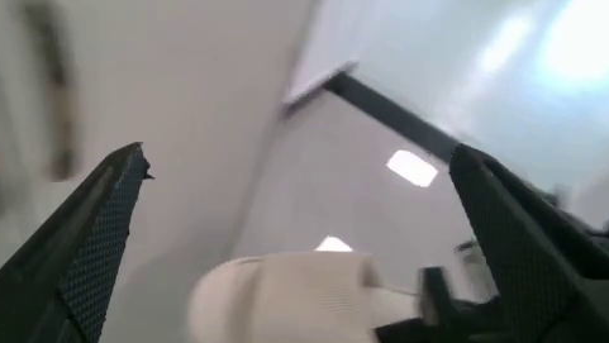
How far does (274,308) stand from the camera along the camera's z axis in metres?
0.28

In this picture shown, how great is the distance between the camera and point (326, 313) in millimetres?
279

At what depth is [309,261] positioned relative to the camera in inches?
11.82

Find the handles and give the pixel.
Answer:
(51, 79)

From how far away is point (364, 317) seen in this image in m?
0.28

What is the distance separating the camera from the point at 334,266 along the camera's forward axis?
0.30m

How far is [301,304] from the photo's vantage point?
0.28 meters

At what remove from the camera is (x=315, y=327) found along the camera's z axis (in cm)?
27.3
